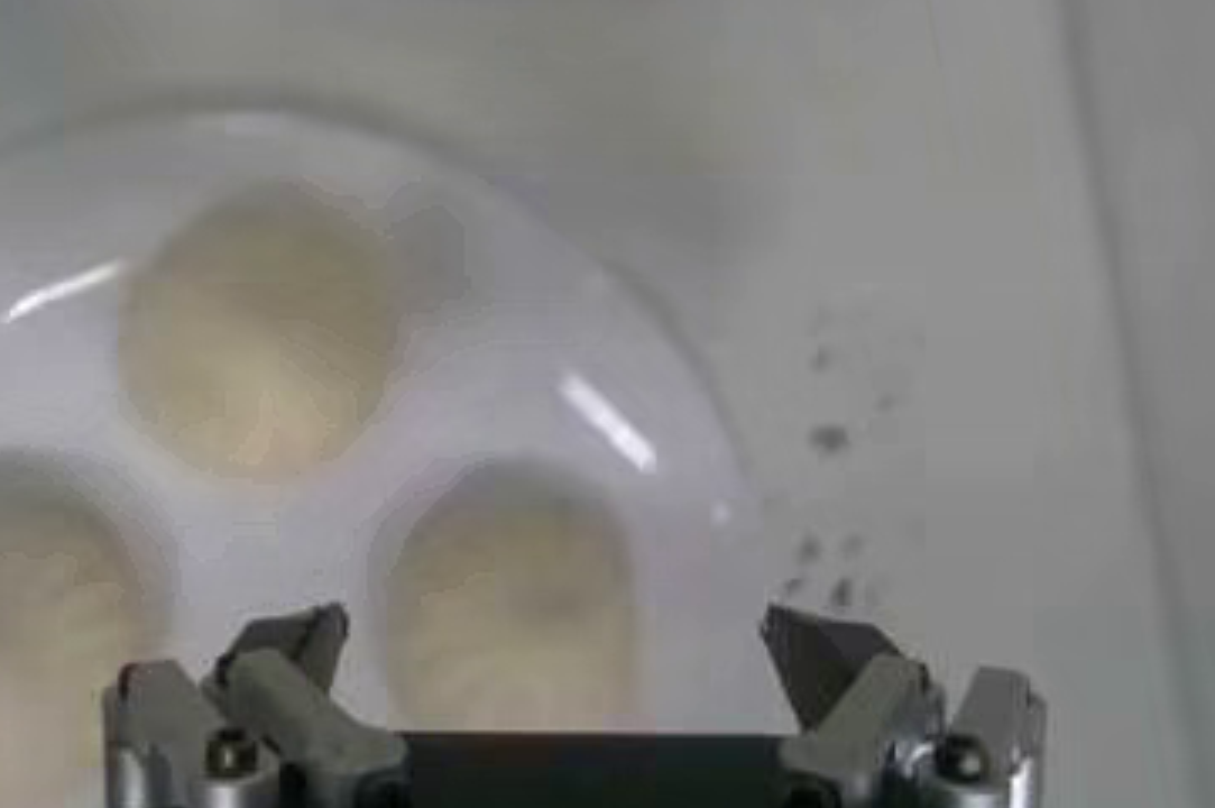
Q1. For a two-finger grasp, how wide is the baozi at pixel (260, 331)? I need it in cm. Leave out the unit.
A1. 8.3

